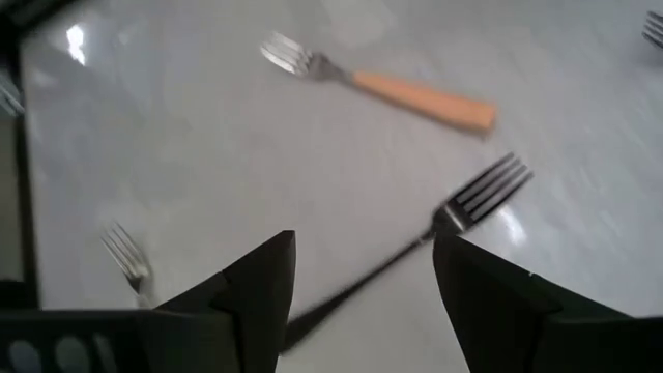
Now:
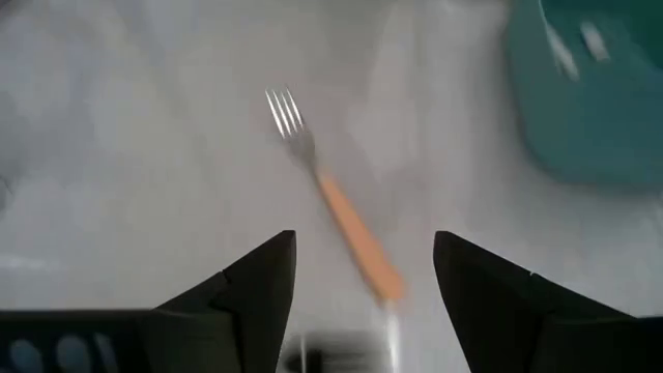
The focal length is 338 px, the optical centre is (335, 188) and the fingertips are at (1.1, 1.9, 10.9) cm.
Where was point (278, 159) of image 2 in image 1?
[304, 92]
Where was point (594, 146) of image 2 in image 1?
out of view
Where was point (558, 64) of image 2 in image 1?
out of view
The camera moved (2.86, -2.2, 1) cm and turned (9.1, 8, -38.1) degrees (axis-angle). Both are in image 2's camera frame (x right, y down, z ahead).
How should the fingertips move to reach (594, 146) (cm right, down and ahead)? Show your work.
Same point in image 1: out of view, so can't triangulate
Depth ≈ 26.7 cm
Right of the camera ≈ 20.7 cm
Down from the camera ≈ -3.3 cm
Offset = (right, down, depth) - fingertips = (20.7, -3.3, 26.7) - (1.1, 1.9, 10.9) = (19.6, -5.2, 15.8) cm
Would closing now pinch that exact spot? no
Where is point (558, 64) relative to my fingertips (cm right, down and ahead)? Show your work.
Same point in image 1: out of view, so can't triangulate
Depth ≈ 27.2 cm
Right of the camera ≈ 18.2 cm
Down from the camera ≈ -10.1 cm
Offset = (right, down, depth) - fingertips = (18.2, -10.1, 27.2) - (1.1, 1.9, 10.9) = (17.1, -12.0, 16.3) cm
Would closing now pinch that exact spot? no
